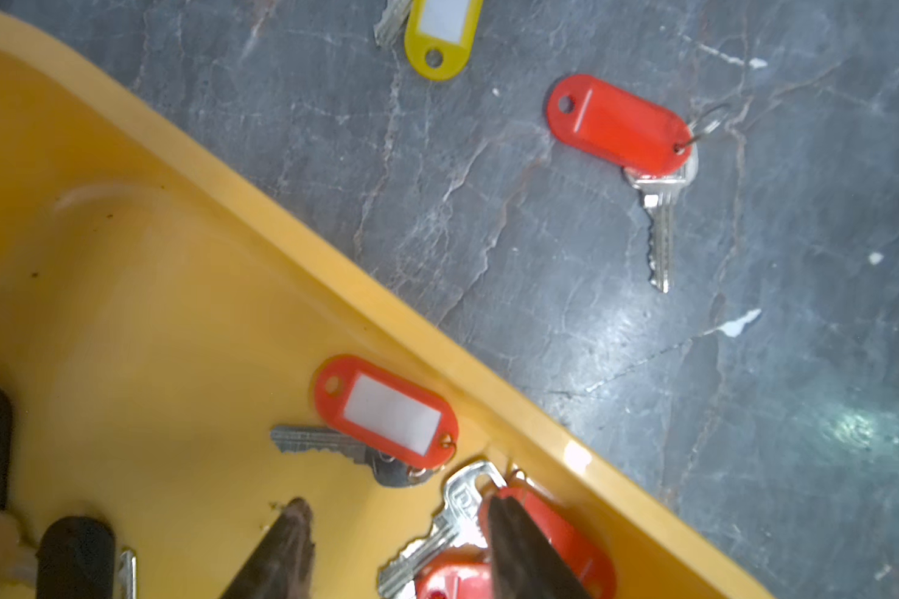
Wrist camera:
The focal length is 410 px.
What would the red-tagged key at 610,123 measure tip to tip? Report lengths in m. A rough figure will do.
0.05 m
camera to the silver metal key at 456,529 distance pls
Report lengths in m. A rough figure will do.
0.13 m
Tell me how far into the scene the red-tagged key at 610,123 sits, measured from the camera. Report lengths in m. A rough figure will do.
0.14 m
